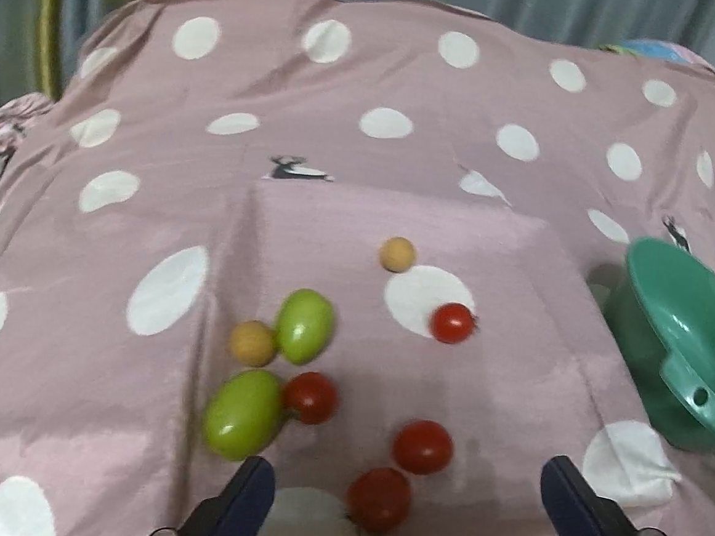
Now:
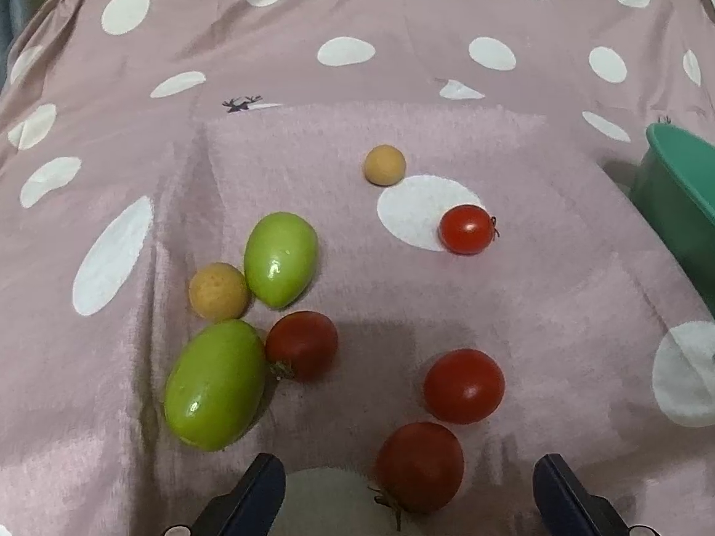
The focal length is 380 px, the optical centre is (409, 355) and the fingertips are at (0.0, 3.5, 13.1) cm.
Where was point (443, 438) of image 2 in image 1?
[400, 482]
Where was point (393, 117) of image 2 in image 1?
[413, 208]
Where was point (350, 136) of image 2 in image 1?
[373, 220]
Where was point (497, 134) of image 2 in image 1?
[499, 234]
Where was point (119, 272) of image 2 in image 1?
[173, 308]
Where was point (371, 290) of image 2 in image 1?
[368, 361]
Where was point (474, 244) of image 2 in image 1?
[456, 335]
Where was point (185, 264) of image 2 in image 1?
[228, 314]
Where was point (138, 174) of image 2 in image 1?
[192, 217]
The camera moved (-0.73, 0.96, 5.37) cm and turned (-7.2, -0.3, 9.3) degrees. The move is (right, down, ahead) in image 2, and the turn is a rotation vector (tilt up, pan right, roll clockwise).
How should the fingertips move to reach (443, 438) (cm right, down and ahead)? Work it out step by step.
Match in image 1: (400, 482)
Lens distortion: small
With the camera's turn undone = (400, 482) rotated by (7.2, 0.3, -9.3) degrees = (418, 431)
Shift in x = 418 − 443 = -25 px
Pixels from centre = 418 − 409 = 9 px
Depth = (focal length × move right − pixels from centre × move ahead) ÷ shift = (380 × (-0.73) − 9 × 5.37) ÷ (-25) = (-277.4 − 48.33) ÷ (-25) = -325.73 ÷ (-25) = 13.0 cm
Right of the camera = (x − centre x) × depth ÷ focal length = (443 − 409) × 13.0 ÷ 380 = 1.2 cm
Down from the camera = (y − centre y) × depth ÷ focal length = (438 − 355) × 13.0 ÷ 380 = 2.8 cm
Offset = (right, down, depth) − fingertips = (1.2, 2.8, 13.0) − (0.0, 3.5, 13.1) = (1.2, -0.7, -0.1) cm
Is that point where the fingertips would close? yes
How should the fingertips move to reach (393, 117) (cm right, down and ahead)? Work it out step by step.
Match in image 1: (413, 208)
Lens distortion: too large to triangulate
Depth by eye ≈ 23.2 cm
Right of the camera ≈ -1.1 cm
Down from the camera ≈ -16.9 cm
Offset = (right, down, depth) − fingertips = (-1.1, -16.9, 23.2) − (0.0, 3.5, 13.1) = (-1.1, -20.4, 10.1) cm
Is that point where the fingertips would close? no
